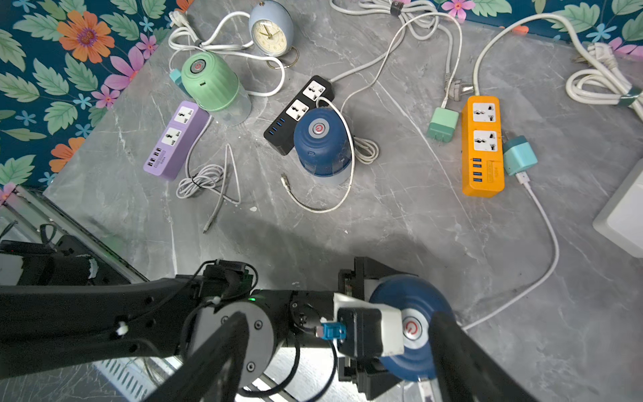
(1) If the image were wrongly displayed as its mirror image, which way would one look from the black adapter at 280,133 to find the teal adapter at 519,155, right or left?
Solution: left
(2) Which direction, left or right as seen by the camera, moves the black adapter at 280,133 horizontally farther from the teal adapter at 519,155?
Solution: left
